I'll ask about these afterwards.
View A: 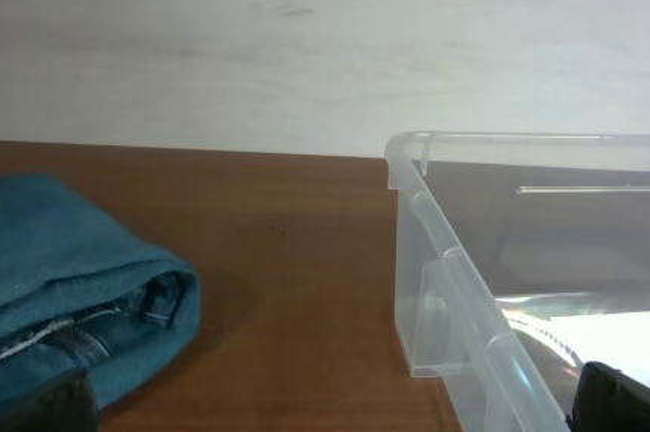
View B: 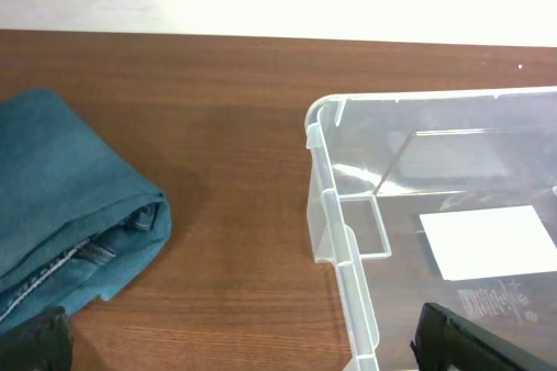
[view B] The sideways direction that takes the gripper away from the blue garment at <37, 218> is right.
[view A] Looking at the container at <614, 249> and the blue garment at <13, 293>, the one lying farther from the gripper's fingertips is the container.
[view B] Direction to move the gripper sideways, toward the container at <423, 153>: right.
